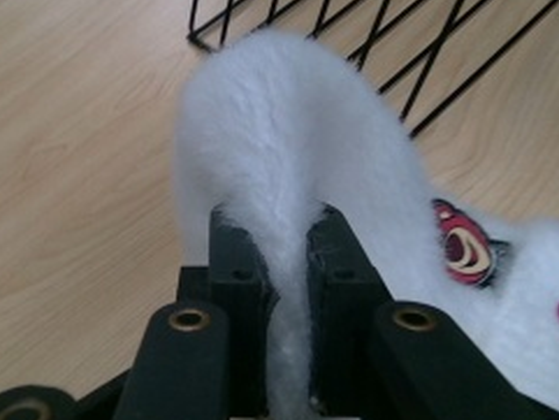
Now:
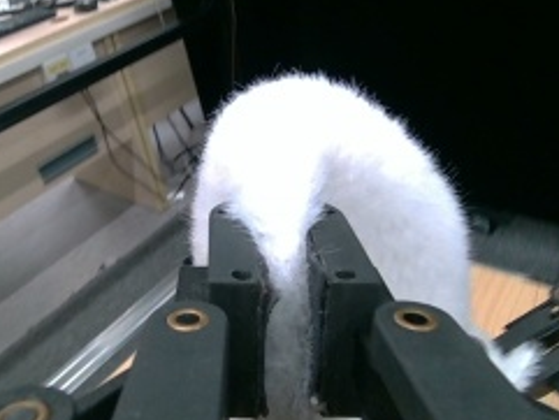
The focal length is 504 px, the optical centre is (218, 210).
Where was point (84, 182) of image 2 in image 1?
out of view
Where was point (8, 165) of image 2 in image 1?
out of view
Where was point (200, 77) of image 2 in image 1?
out of view
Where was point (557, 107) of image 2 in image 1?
out of view
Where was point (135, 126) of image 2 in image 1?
out of view
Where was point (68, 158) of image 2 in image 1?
out of view
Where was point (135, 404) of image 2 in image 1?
on the gripper
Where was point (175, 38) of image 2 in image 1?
out of view
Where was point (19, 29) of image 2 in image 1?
out of view
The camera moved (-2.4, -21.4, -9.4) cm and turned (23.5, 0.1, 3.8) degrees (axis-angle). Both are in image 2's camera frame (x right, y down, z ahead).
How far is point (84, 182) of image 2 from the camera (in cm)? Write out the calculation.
In image 1: out of view, so can't triangulate
Estimated depth ≈ 207.6 cm
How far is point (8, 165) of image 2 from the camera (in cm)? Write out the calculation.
In image 1: out of view, so can't triangulate
Estimated depth ≈ 137.3 cm
